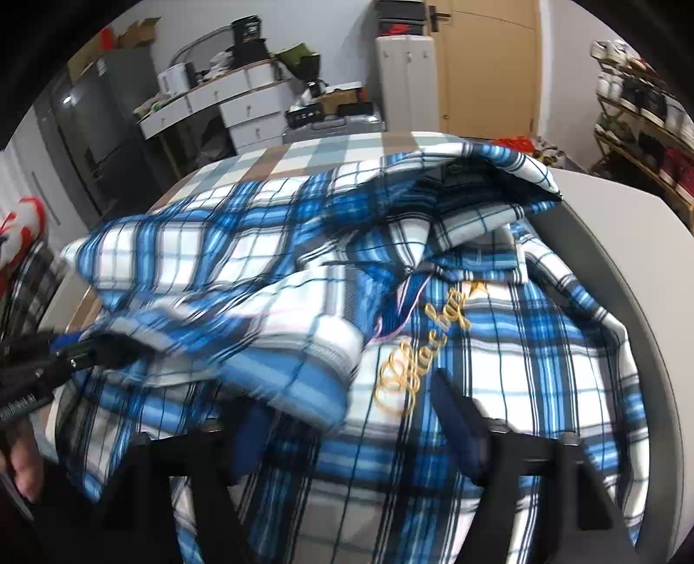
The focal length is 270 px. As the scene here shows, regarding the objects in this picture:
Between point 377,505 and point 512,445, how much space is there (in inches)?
3.38

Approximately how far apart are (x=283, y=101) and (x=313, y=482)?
1.50m

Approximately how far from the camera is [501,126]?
4.559ft

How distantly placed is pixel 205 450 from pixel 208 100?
1564 millimetres

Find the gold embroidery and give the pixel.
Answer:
[425, 347]

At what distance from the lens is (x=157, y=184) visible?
1249 mm

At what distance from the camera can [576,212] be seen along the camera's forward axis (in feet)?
0.53

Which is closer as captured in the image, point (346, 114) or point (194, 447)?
point (194, 447)

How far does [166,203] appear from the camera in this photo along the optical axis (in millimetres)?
401

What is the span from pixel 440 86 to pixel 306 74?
2.787ft

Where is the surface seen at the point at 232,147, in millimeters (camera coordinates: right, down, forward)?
(-729, -918, 1301)

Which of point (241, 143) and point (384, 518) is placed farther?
point (241, 143)

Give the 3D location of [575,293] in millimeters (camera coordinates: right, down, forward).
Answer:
(159, -5, 143)

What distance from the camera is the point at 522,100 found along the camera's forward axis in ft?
3.89

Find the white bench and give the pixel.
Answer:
[620,243]

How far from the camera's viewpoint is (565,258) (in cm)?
17.5

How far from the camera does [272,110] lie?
1.06 m

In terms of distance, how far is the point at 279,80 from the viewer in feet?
3.35

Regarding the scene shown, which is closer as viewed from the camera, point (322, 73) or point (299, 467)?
point (299, 467)
